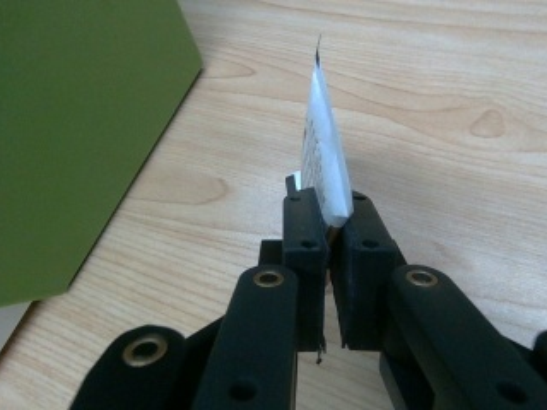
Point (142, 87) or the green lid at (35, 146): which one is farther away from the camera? point (142, 87)
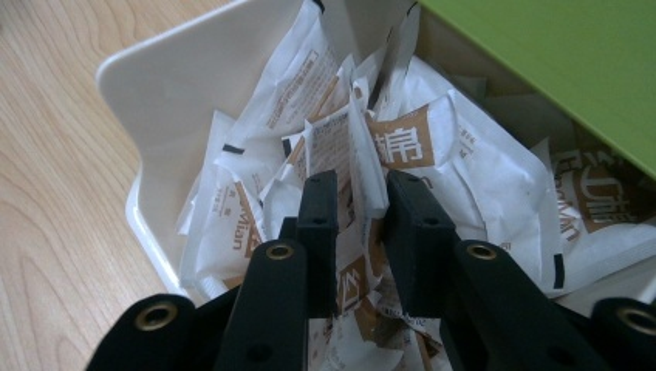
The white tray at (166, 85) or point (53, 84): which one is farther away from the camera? point (53, 84)
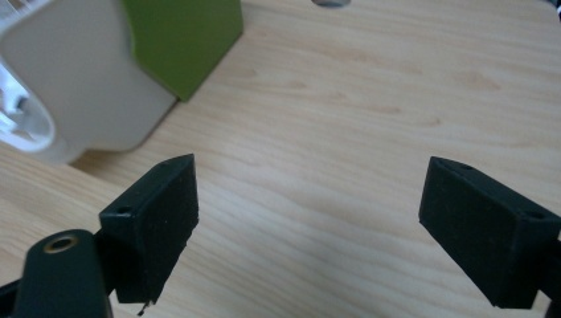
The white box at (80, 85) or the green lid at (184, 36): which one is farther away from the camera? the green lid
